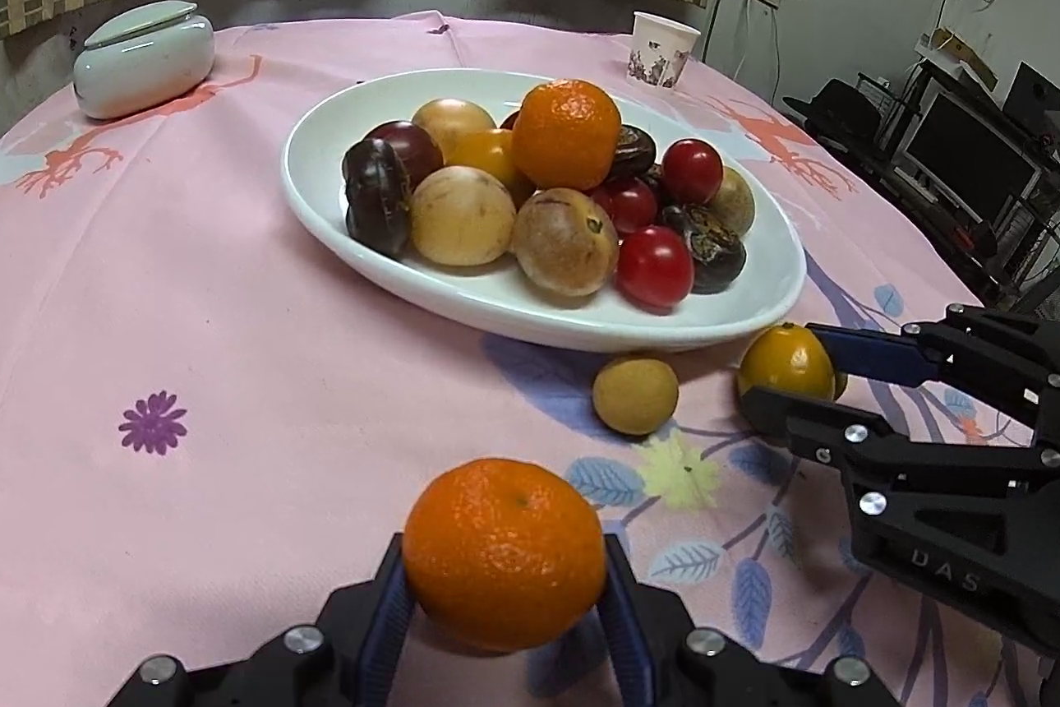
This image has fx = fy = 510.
| closest between the paper cup and the orange mandarin | the orange mandarin |
| the small tan fruit depth estimate | 6in |
| deeper of the white oval plate and the pale lidded ceramic jar | the pale lidded ceramic jar |
| 3D dist the paper cup located at x=660, y=48 to the white oval plate located at x=503, y=315 | 18in |
